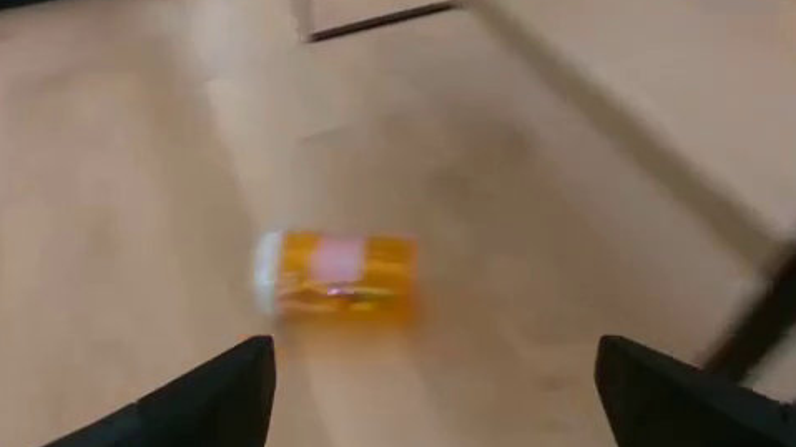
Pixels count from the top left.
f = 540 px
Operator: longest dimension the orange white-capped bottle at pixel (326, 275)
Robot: Roughly 2.9 in.
